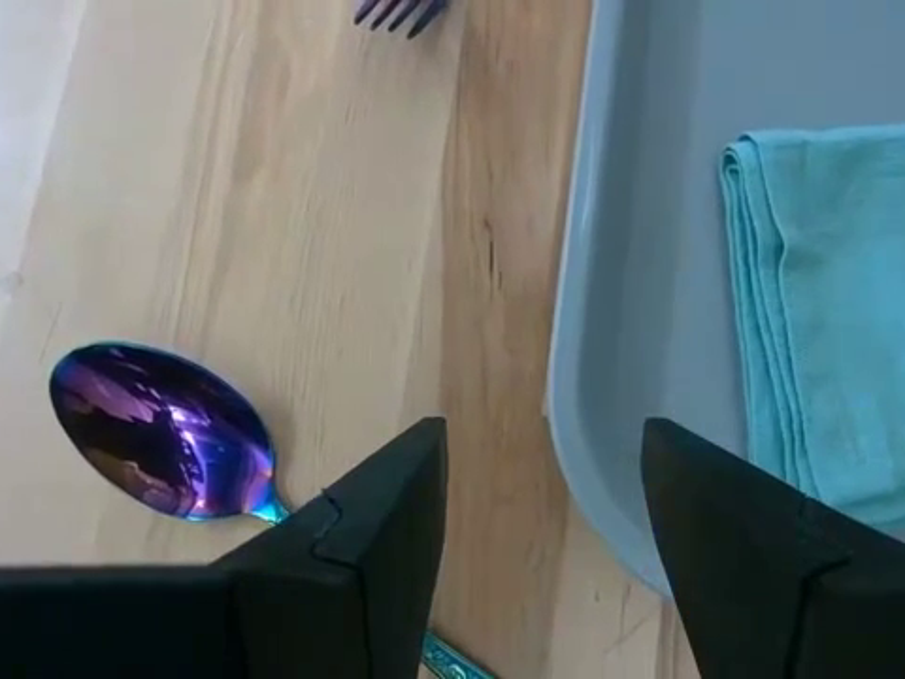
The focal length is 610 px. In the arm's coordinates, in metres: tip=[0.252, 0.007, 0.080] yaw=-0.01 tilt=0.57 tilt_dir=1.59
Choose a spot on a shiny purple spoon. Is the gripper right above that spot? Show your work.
Shiny purple spoon: at (164, 430)
Where the gripper would land: (537, 463)
Error right in the image ≈ -0.104 m
Error up in the image ≈ 0.008 m
Image right, in the arm's axes = (cos(yaw), sin(yaw)) = (cos(-0.01), sin(-0.01)) = (1.000, -0.010)
Image up, in the arm's axes = (-sin(yaw), cos(yaw)) = (0.010, 1.000)
Move = error right × image right + error up × image up = -0.104 × (1.000, -0.010) + 0.008 × (0.010, 1.000) = (-0.104, 0.009) m
Target = tip + move = (0.252, 0.007) + (-0.104, 0.009) = (0.148, 0.016) m
Length of the move = √((-0.104)² + 0.009²) = 0.104 m
Lined up (within 0.02 m)? 0.104 ≥ 0.02, so no
